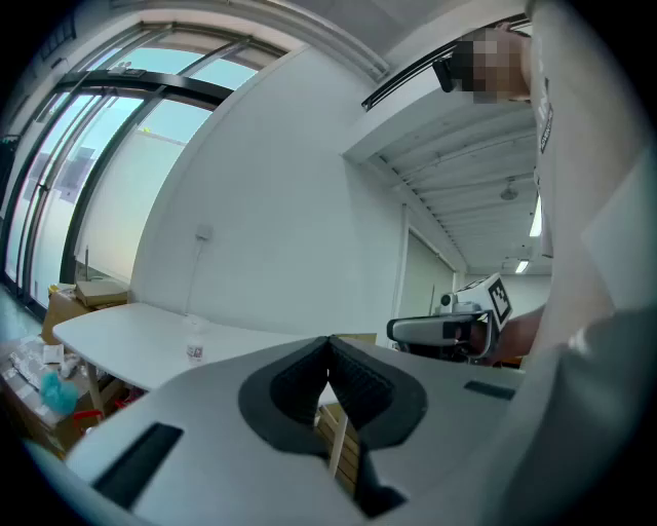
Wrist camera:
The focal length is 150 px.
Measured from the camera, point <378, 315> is 153.0 centimetres away.
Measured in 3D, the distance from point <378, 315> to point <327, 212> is 114.4 centimetres.
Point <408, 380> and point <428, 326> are 13.0 centimetres apart.
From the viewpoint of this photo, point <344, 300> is 129.0 centimetres away.
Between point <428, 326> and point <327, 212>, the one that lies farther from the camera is point <327, 212>.
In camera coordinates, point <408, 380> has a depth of 4.9 centimetres.
